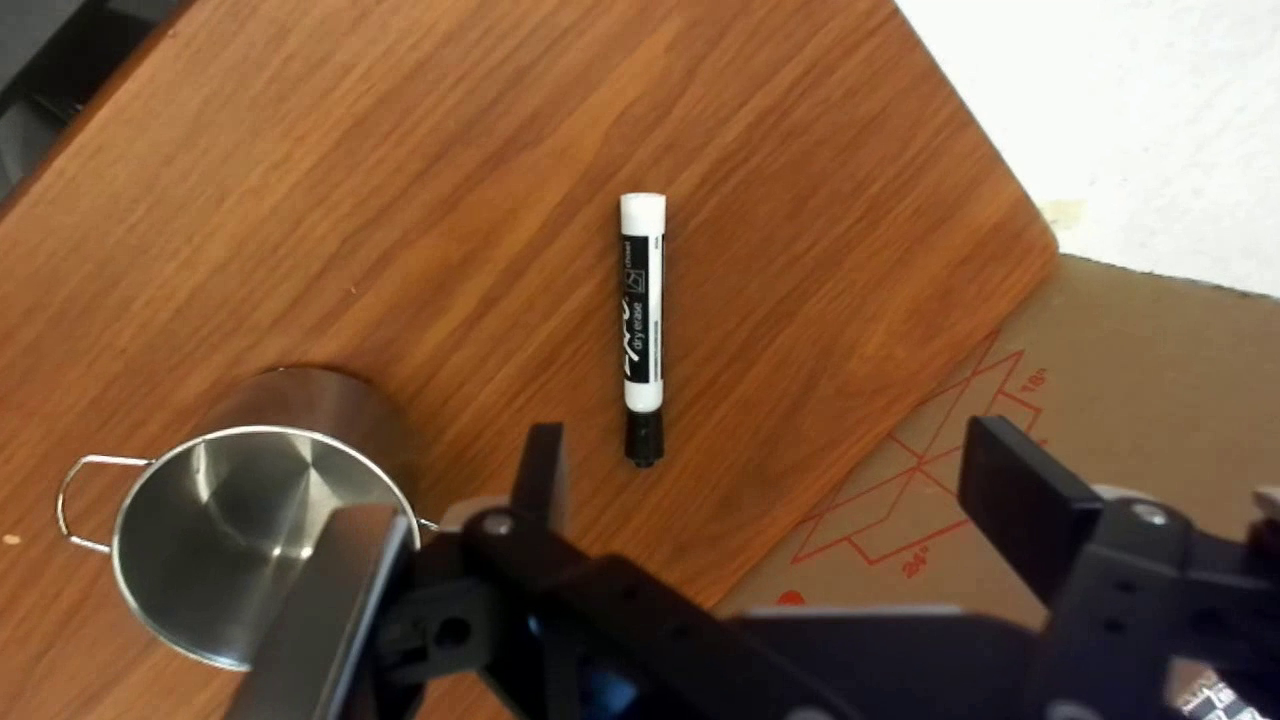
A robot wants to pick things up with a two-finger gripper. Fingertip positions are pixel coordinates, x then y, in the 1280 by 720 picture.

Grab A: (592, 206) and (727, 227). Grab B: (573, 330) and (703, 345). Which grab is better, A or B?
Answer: B

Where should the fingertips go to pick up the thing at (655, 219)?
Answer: [[598, 340], [680, 335]]

